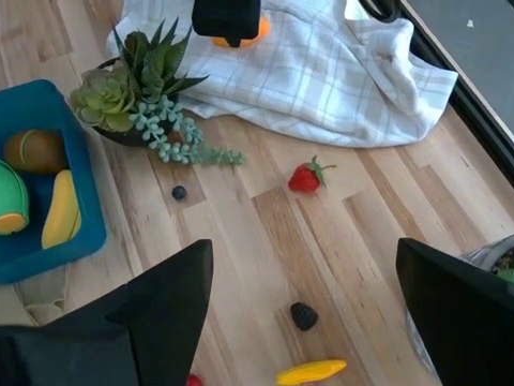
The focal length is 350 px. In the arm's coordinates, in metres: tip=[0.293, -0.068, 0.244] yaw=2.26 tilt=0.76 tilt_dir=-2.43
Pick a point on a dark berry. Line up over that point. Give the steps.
Dark berry: pixel (302, 315)
Going straight down, the gripper lands at: (293, 313)
Gap right in the picture: about 0.008 m
Gap up in the picture: about -0.003 m
Picture right, in the arm's axes = (cos(yaw), sin(yaw)) = (cos(2.26), sin(2.26)) = (-0.636, 0.772)
Picture up, in the arm's axes = (-sin(yaw), cos(yaw)) = (-0.772, -0.636)
Move = gap right * picture right + gap up * picture up = 0.008 * (-0.636, 0.772) + (-0.003) * (-0.772, -0.636) = (-0.003, 0.008) m
Goal = tip + move = (0.293, -0.068) + (-0.003, 0.008) = (0.290, -0.060) m
Distance to move = sqrt((-0.003)^2 + 0.008^2) = 0.009 m
Already lined up (within 0.02 m)? 0.009 < 0.02, so yes
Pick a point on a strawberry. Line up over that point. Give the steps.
Strawberry: pixel (303, 177)
Going straight down, the gripper lands at: (293, 313)
Gap right in the picture: about 0.012 m
Gap up in the picture: about 0.137 m
Picture right, in the arm's axes = (cos(yaw), sin(yaw)) = (cos(2.26), sin(2.26)) = (-0.636, 0.772)
Picture up, in the arm's axes = (-sin(yaw), cos(yaw)) = (-0.772, -0.636)
Move = gap right * picture right + gap up * picture up = 0.012 * (-0.636, 0.772) + 0.137 * (-0.772, -0.636) = (-0.113, -0.078) m
Goal = tip + move = (0.293, -0.068) + (-0.113, -0.078) = (0.180, -0.146) m
Distance to move = sqrt((-0.113)^2 + (-0.078)^2) = 0.137 m
Already lined up (within 0.02 m)? 0.137 >= 0.02, so no
